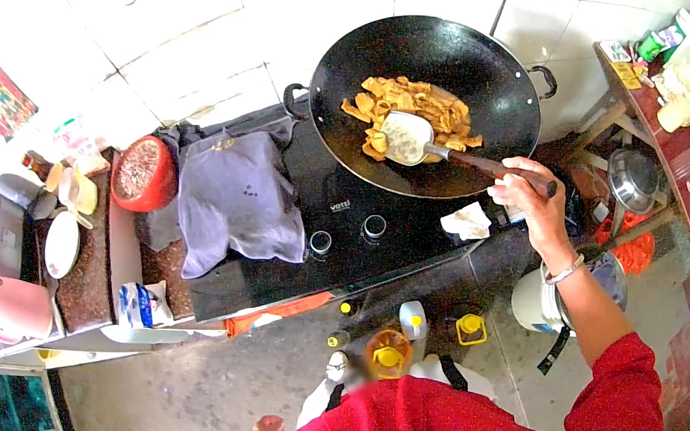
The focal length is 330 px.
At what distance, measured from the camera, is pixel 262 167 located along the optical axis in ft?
2.089

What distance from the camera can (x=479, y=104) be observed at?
60.1cm

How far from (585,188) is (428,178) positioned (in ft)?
3.895

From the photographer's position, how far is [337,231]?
89.2cm

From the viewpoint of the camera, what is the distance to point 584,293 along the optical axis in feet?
0.947

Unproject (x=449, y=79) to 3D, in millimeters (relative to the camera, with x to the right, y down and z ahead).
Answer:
(221, -298, 636)

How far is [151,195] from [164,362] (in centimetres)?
97.1

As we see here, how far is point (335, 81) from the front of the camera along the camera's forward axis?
1.929 feet

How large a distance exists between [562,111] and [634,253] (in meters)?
0.770

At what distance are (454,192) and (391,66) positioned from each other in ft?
1.006

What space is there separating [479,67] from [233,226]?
0.601 meters

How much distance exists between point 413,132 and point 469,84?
7.93 inches

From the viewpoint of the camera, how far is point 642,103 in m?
0.713

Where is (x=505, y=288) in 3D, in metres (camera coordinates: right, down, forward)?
(0.656, 0.308, 1.197)

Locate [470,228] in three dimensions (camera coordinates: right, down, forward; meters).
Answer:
(0.240, 0.025, 0.591)

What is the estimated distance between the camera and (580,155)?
125.7 cm

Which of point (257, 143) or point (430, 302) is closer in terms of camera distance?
point (257, 143)

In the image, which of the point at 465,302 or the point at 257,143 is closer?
the point at 257,143

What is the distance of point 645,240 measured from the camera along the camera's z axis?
1034mm

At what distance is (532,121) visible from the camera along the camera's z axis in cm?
52.6

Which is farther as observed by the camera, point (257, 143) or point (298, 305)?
point (298, 305)
